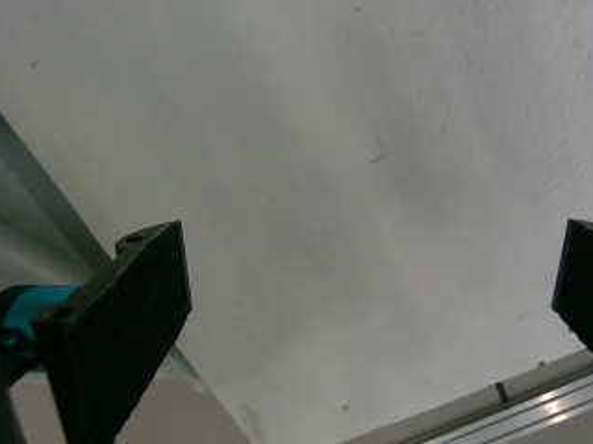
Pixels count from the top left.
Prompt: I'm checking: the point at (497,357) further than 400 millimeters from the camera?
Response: No

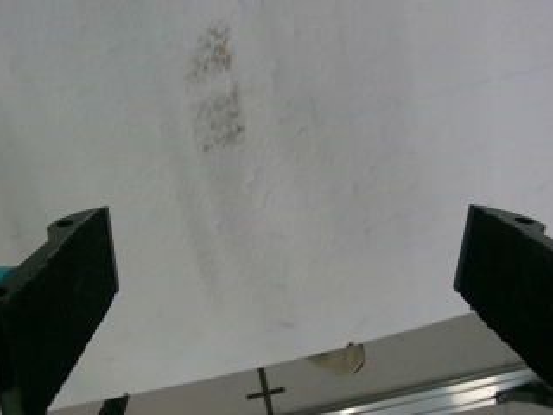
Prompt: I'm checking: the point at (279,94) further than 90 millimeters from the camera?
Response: Yes

